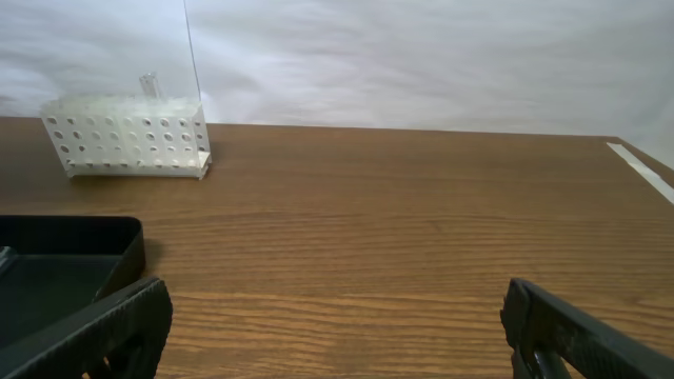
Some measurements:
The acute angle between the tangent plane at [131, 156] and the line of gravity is 1°.
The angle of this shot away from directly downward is 57°.
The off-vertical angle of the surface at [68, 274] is 89°.
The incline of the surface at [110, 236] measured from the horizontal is 82°.
